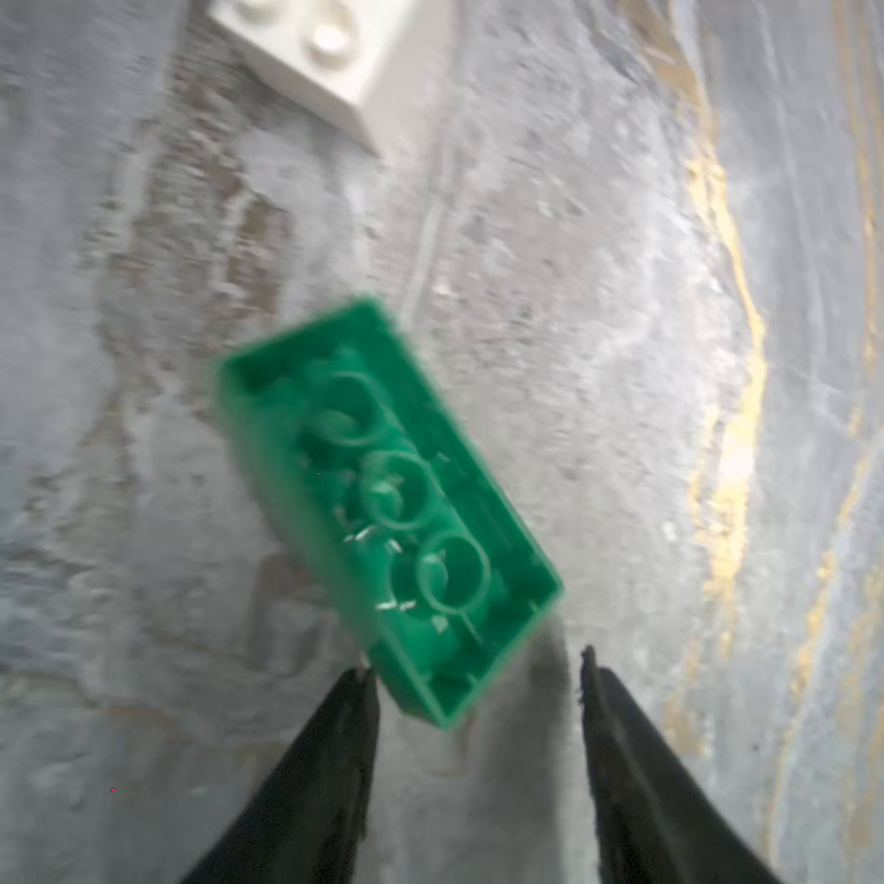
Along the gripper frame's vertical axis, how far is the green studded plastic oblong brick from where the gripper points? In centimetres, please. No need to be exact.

2 cm up

